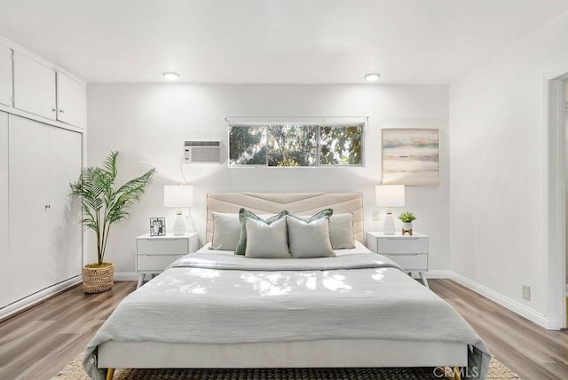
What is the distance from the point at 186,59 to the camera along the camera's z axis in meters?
3.56

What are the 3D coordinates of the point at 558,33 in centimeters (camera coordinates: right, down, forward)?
(223, -127, 272)

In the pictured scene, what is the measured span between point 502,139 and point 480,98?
642mm

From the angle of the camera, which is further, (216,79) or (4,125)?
(216,79)

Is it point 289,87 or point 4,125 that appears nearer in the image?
point 4,125

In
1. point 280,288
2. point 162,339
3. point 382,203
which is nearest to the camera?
point 162,339

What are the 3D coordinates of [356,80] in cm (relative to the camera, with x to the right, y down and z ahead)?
(92, -139, 425)

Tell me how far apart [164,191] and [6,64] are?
189 cm

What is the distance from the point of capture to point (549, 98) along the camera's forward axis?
2852 millimetres

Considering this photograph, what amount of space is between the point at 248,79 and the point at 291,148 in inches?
41.1

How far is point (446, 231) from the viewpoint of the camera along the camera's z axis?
14.5 feet

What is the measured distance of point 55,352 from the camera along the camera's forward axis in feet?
8.10

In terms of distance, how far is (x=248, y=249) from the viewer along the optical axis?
3.23 metres

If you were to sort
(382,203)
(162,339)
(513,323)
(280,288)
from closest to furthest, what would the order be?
1. (162,339)
2. (280,288)
3. (513,323)
4. (382,203)

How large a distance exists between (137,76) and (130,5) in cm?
169

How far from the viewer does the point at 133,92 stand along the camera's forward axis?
4.36m

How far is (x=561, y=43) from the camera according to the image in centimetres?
270

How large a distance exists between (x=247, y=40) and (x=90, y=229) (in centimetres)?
314

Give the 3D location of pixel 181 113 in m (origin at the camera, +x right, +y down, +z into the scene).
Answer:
(-1.34, -1.00, 4.38)

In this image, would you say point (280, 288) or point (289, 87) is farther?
point (289, 87)

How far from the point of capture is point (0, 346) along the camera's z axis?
100 inches

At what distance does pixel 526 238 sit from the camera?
10.1ft

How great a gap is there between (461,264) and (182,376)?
353cm
